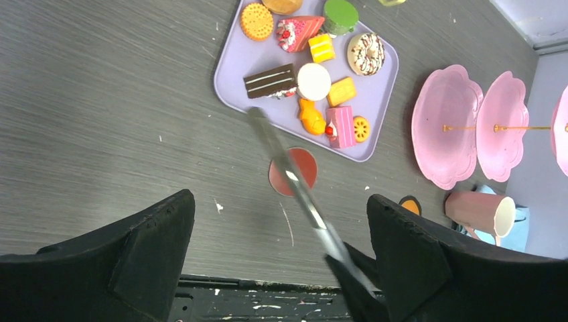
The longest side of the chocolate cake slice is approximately sixty-nine millimetres.
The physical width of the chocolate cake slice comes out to thirty-five millimetres.
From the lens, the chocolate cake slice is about three hundred ninety-six millimetres away.
